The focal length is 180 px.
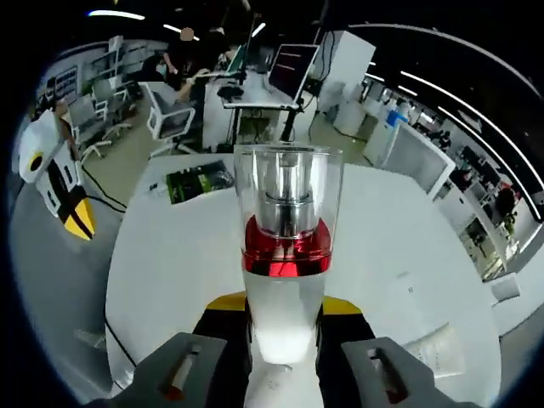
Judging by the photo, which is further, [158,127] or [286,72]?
[158,127]

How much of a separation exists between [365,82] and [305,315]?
5687mm

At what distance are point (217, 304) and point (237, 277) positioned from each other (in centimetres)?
18.5

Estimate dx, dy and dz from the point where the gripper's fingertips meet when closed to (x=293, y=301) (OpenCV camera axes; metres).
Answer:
(-0.006, -0.015, -0.052)

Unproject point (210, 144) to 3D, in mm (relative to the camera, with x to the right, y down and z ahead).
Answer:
(-775, -730, 1711)

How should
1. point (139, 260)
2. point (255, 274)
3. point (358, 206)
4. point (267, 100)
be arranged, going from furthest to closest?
point (267, 100) > point (358, 206) > point (139, 260) > point (255, 274)

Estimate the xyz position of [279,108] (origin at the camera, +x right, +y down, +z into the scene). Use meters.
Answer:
(-0.013, -0.356, 0.537)

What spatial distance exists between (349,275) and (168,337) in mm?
319

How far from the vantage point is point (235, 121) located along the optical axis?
4.626 feet

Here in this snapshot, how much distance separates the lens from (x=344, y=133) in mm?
3353

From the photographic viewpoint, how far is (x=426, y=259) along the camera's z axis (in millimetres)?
385

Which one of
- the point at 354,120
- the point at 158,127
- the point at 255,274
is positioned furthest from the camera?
the point at 354,120

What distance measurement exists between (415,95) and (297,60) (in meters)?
5.57

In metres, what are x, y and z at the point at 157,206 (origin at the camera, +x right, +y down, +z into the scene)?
(-0.255, -0.013, 0.302)

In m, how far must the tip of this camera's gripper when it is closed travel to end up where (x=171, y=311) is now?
0.20

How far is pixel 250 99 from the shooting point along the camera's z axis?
51.7 centimetres

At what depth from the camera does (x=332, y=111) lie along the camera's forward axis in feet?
12.15

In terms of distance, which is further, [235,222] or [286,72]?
[286,72]

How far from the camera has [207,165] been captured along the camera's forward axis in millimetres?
422

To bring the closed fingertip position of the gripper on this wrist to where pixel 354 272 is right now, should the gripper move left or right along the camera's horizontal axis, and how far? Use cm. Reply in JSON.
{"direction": "right", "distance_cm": 12.4}

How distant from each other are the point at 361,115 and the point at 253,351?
12.792 feet

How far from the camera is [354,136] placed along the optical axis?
3.42 metres

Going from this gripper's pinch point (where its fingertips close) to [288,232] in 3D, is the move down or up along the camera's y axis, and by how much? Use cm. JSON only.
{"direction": "up", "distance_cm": 4.8}

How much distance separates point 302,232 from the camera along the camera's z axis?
69mm

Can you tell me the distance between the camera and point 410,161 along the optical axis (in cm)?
84.5

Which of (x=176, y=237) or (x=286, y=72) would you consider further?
(x=286, y=72)

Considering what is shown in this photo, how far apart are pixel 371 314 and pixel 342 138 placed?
11.218ft
